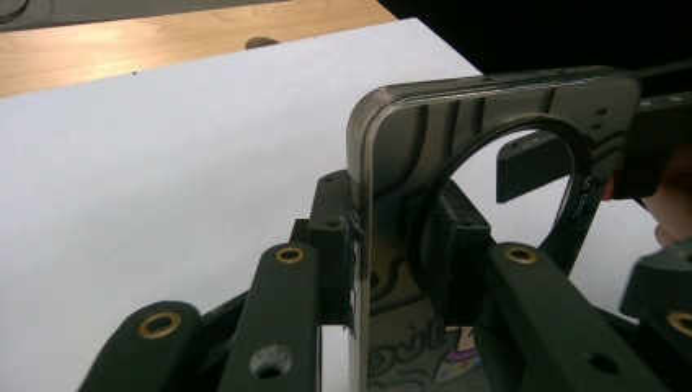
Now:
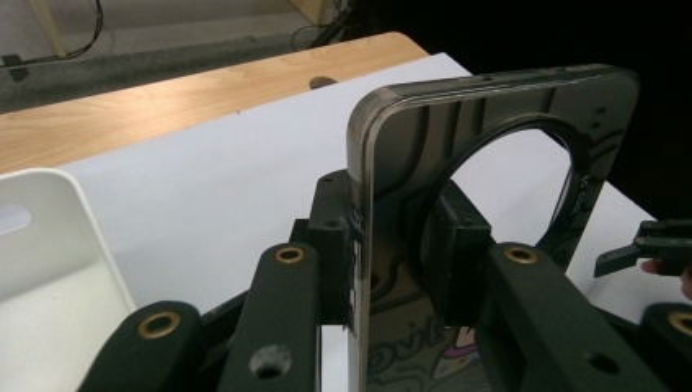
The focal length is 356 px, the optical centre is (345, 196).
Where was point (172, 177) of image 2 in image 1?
[12, 156]
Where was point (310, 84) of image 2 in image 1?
[247, 45]
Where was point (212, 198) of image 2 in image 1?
[73, 187]
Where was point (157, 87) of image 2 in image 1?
[26, 36]
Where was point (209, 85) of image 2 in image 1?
[106, 39]
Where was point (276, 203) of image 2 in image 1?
[171, 194]
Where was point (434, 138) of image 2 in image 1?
on the gripper
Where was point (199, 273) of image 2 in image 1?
[27, 300]
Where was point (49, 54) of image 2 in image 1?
out of view
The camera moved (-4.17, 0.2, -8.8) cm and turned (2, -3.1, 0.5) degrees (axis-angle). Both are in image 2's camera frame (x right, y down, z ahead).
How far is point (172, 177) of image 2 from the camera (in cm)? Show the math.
Same point in image 1: (12, 156)
Lens distortion: small
Without the rotation = (12, 156) rotated by (-2, 3.1, -0.5) degrees = (47, 173)
Disparity in x = 47 − 172 = -125 px
Pixels from centre = 47 − 345 = -298 px
Depth = (focal length × move right − pixels from centre × move ahead) ÷ disparity = (356 × (-4.17) − (-298) × (-8.8)) ÷ (-125) = (-1484.52 − 2622.4) ÷ (-125) = -4106.92 ÷ (-125) = 32.9 cm
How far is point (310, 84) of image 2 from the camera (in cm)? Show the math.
Same point in image 1: (247, 45)
Lens distortion: small
Without the rotation = (247, 45) rotated by (-2, 3.1, -0.5) degrees = (267, 62)
Disparity in x = 267 − 310 = -43 px
Pixels from centre = 267 − 345 = -78 px
Depth = (focal length × move right − pixels from centre × move ahead) ÷ disparity = (356 × (-4.17) − (-78) × (-8.8)) ÷ (-43) = (-1484.52 − 686.4) ÷ (-43) = -2170.92 ÷ (-43) = 50.5 cm
